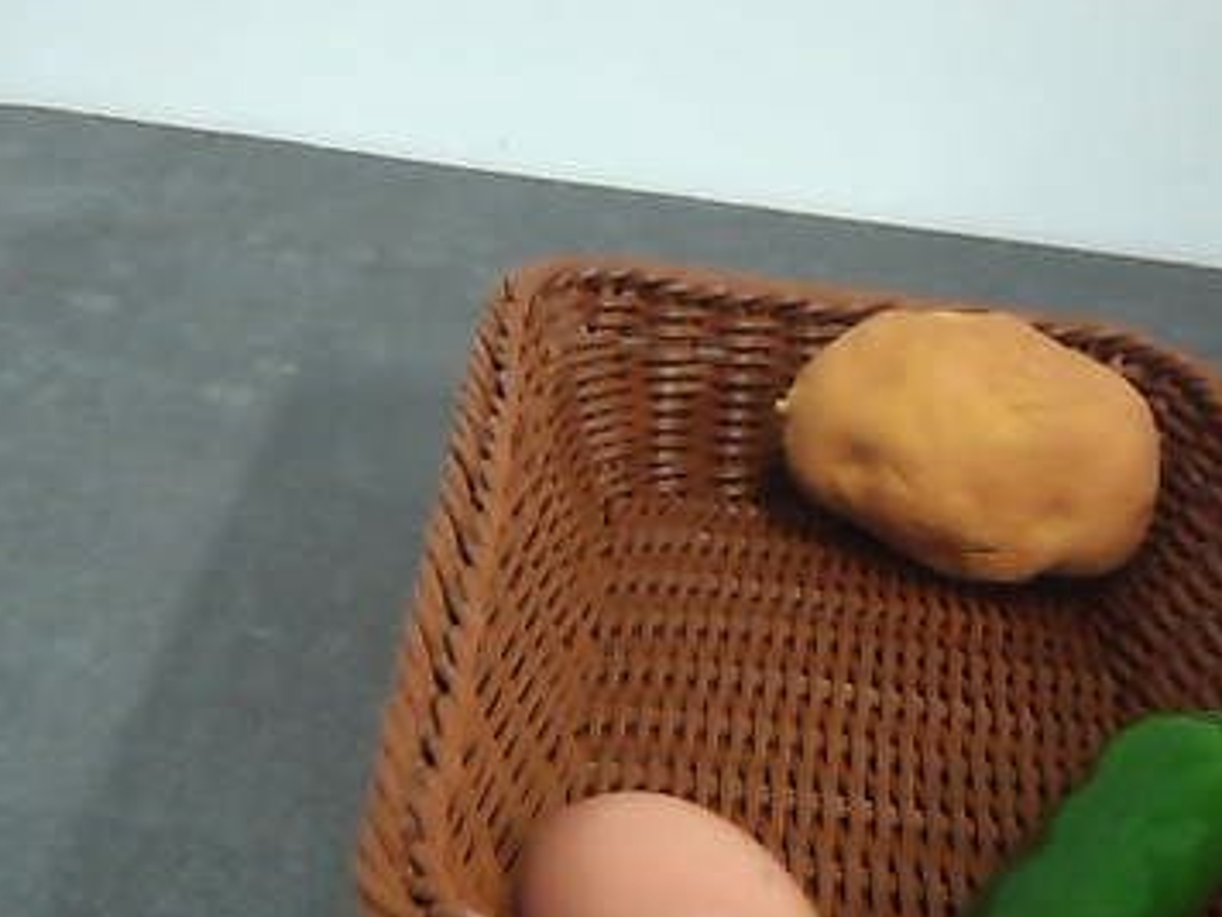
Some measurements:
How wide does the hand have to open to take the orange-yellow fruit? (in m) 0.062 m
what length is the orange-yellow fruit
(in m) 0.092 m
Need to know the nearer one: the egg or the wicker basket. the egg
